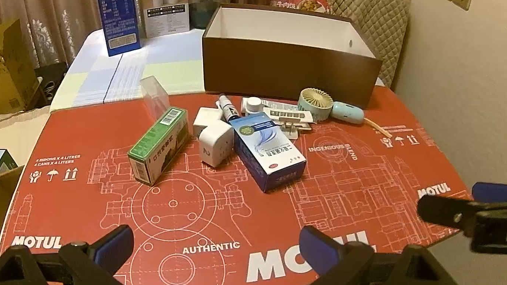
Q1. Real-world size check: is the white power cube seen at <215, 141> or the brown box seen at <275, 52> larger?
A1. The brown box

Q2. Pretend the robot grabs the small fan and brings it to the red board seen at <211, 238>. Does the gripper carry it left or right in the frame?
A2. Left

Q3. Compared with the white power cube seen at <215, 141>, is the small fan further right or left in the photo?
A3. Right

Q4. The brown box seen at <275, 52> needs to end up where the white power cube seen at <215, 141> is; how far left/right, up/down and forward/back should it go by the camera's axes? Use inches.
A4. Left 4.1 inches / down 6.5 inches / back 3.3 inches

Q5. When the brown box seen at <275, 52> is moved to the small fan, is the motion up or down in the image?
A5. Down

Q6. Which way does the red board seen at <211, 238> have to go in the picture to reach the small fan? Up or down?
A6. Up

